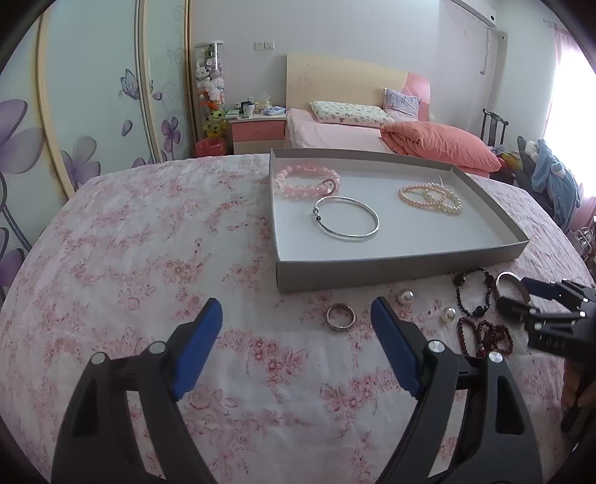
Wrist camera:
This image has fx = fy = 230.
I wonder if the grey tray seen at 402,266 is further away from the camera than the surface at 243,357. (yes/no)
Yes
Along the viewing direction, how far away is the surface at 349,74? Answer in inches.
Maybe 64.1 inches.
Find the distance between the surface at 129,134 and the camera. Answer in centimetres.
Somewhere near 89.0 centimetres.
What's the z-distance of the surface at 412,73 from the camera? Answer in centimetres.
Maybe 160.5 centimetres.
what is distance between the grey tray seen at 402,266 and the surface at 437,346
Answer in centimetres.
It comes to 10.3 centimetres.
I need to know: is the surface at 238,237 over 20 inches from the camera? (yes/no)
No
